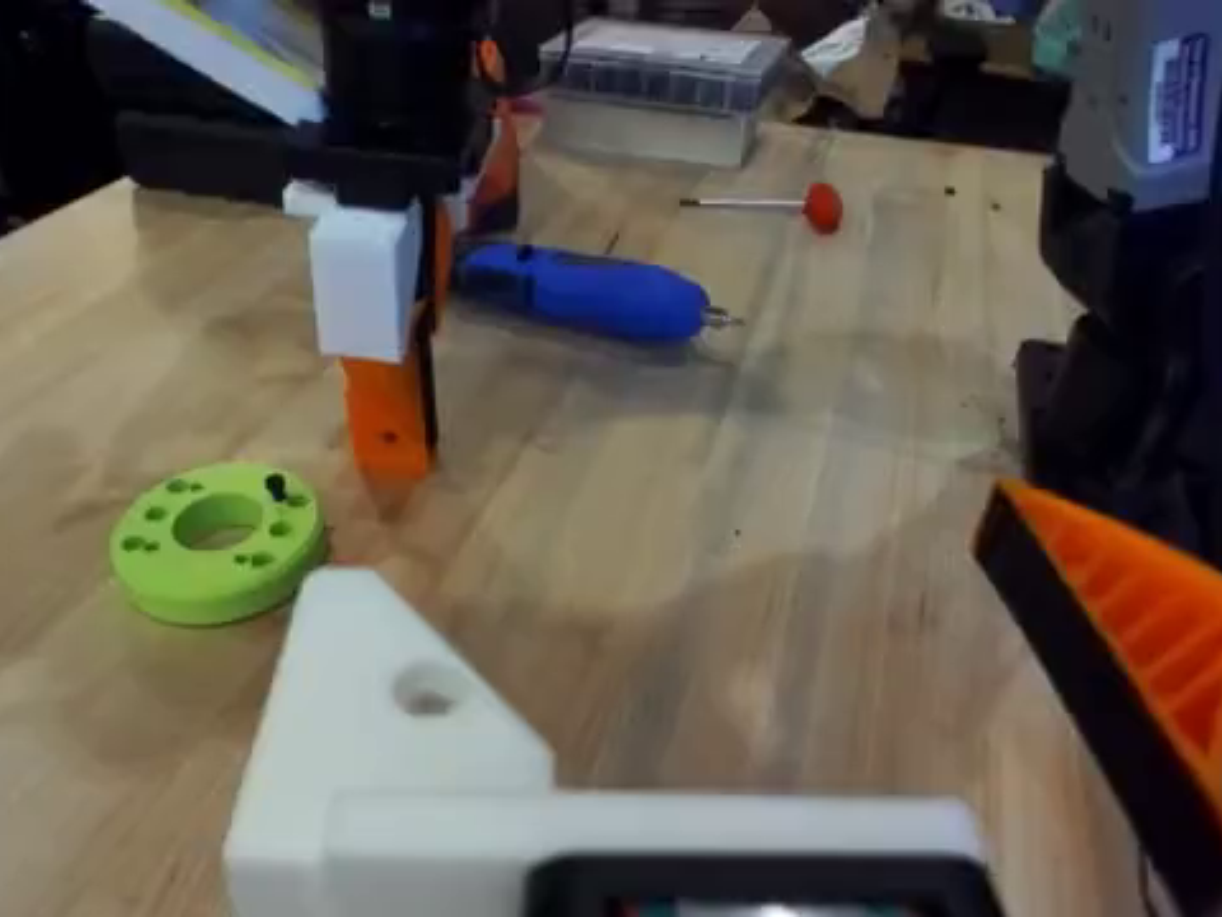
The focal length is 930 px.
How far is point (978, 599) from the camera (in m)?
0.401
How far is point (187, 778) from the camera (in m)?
0.324
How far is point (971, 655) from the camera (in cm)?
37.4
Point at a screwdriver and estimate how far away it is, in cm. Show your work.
Pixel: (627, 301)
Edge pixels: (588, 333), (603, 258)
Apparent size = sqrt((603 - 588)**2 + (333 - 258)**2) = 76 px
Physical size ~ 4.5 cm
Distance = focal length * physical size / apparent size = 930 * 4.5 / 76 = 55.1 cm
